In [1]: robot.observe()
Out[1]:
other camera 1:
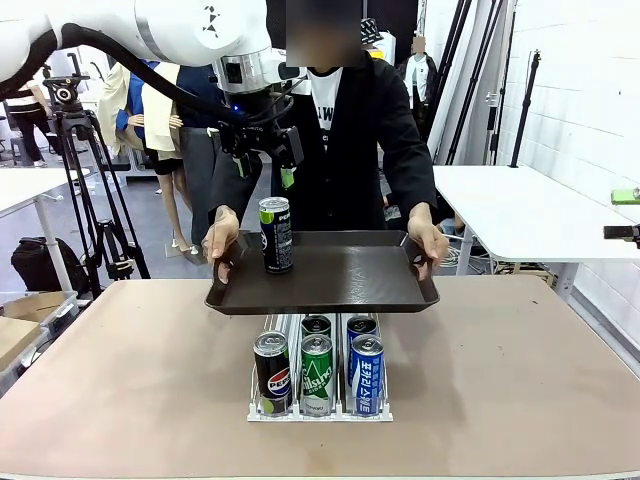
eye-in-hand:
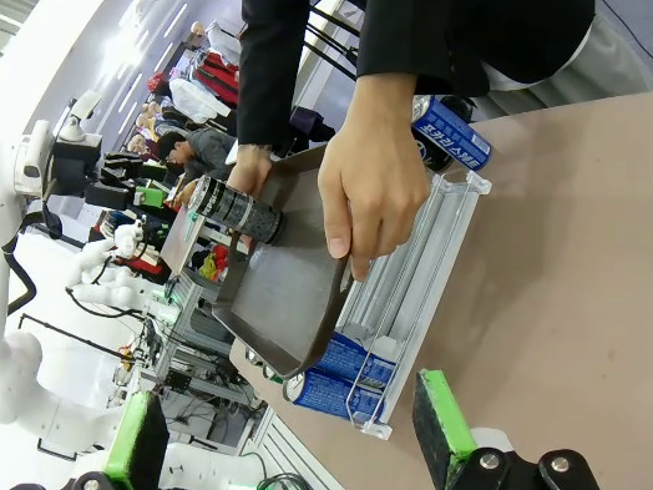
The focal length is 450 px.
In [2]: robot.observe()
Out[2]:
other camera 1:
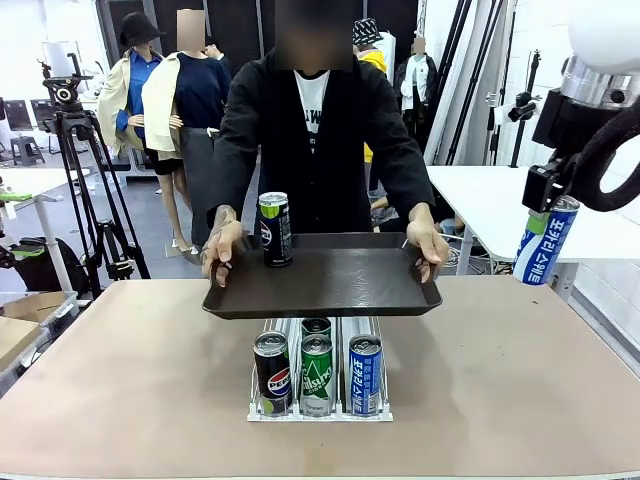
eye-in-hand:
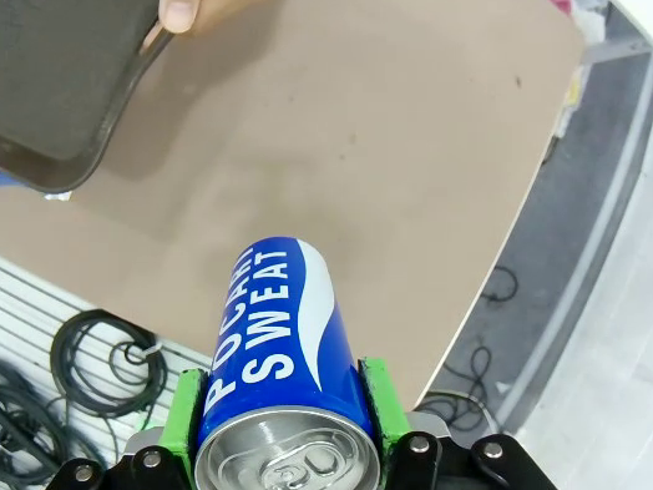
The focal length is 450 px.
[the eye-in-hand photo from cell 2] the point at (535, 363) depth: 158.4cm
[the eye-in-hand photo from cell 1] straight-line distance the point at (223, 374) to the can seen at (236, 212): 235.3cm
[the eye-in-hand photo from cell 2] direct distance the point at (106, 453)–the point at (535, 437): 146.7cm
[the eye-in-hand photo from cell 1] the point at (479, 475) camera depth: 8.9cm
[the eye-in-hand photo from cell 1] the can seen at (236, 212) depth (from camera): 65.0cm
